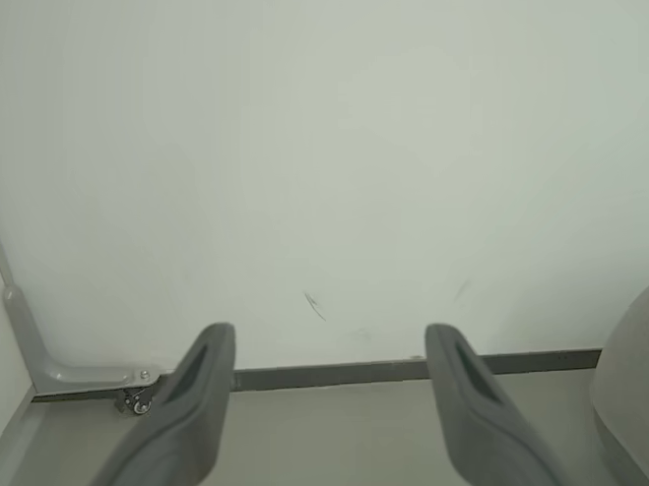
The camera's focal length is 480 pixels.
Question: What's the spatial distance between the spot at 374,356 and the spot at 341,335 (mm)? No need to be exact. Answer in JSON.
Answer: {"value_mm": 84}

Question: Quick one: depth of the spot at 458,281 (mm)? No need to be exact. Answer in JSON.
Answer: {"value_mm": 855}

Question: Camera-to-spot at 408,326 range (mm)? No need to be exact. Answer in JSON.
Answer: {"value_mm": 885}

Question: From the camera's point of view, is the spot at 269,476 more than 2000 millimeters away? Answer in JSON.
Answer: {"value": false}

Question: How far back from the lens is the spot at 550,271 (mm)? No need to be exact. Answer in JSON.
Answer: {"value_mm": 855}

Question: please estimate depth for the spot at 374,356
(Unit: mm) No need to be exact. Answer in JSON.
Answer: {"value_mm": 907}

